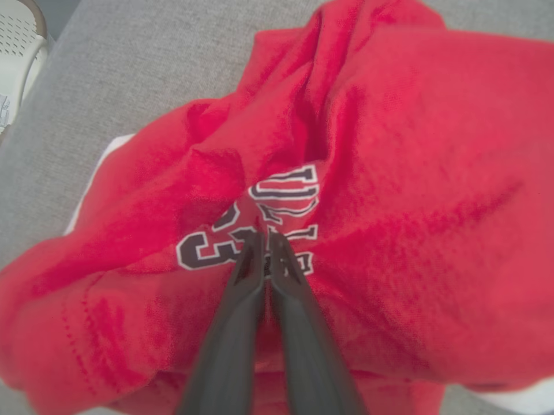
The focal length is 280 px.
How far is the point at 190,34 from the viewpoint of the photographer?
0.136m

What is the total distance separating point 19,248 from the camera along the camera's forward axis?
4.63 inches

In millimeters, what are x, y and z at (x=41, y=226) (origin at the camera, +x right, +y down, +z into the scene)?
(-101, 8, 119)

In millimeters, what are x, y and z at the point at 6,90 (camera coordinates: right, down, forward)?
(-428, -185, 423)

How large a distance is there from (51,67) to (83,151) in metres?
0.055

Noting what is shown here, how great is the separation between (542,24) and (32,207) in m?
0.299

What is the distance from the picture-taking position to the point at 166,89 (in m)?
0.130

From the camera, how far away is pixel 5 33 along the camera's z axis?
1.232ft

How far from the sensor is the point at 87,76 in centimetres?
13.4

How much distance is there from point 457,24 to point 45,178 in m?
0.223

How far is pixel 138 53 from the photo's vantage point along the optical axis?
13.5 cm

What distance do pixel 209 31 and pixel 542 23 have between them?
203mm

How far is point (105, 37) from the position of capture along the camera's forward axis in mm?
139

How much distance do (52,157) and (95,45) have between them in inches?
2.41

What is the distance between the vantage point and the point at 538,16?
17.0 cm

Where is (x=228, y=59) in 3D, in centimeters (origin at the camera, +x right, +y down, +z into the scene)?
(-2.3, -7.0, 13.4)

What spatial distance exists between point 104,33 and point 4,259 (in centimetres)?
11.7

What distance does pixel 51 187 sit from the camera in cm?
12.2
